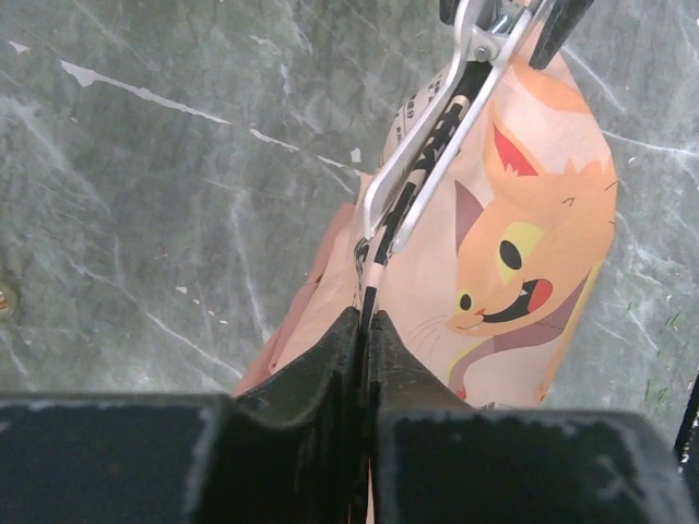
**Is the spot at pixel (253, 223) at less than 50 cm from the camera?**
Yes

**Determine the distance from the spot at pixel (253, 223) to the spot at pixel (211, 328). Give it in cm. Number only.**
7

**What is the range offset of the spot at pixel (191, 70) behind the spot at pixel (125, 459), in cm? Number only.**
25

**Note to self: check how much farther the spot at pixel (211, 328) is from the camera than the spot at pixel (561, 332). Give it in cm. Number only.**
8

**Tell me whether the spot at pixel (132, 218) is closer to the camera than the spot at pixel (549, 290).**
No

